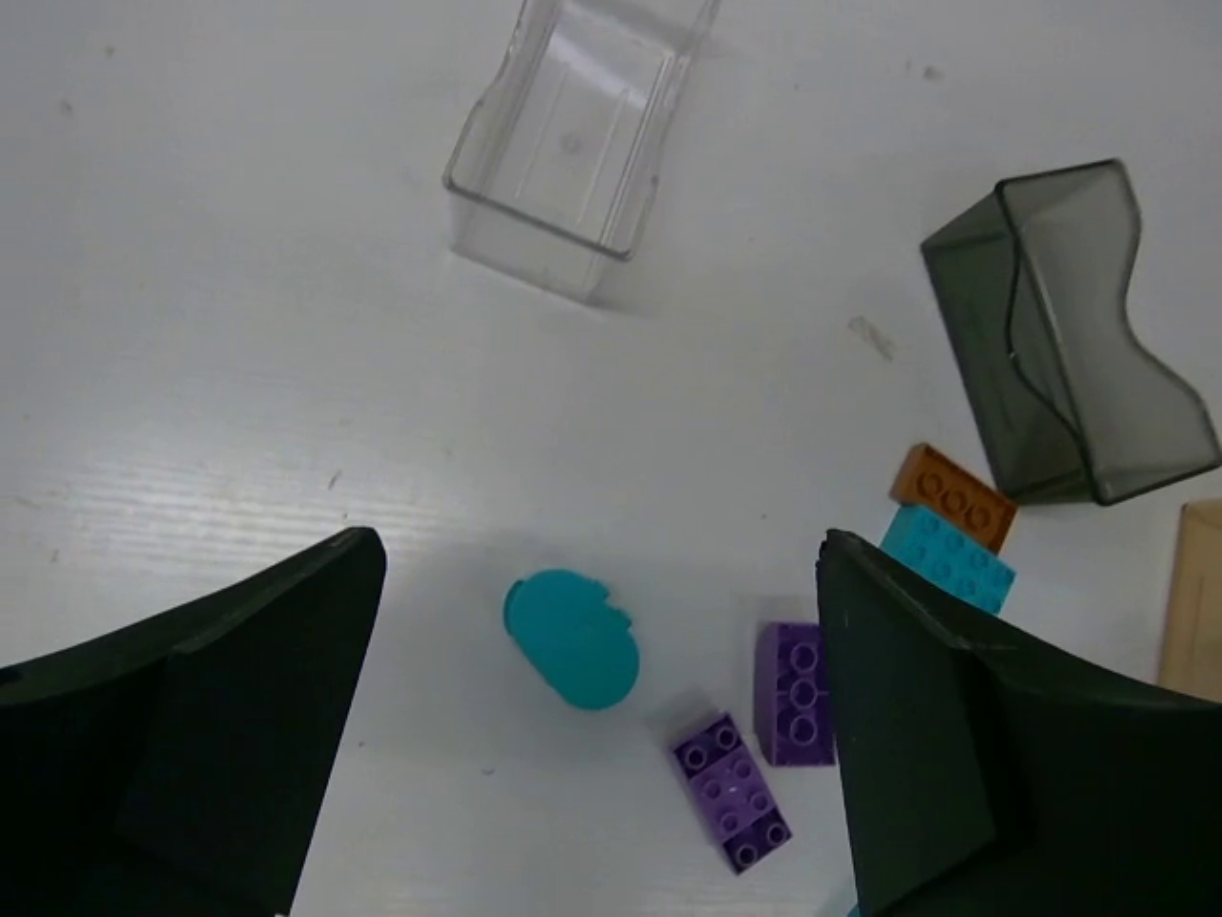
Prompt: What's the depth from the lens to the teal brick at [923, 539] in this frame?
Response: The teal brick at [923, 539] lies at roughly 36.5 centimeters from the camera.

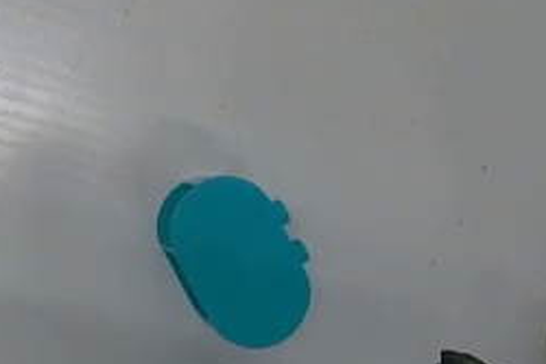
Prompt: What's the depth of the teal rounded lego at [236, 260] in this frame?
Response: The teal rounded lego at [236, 260] lies at roughly 29.6 centimeters from the camera.

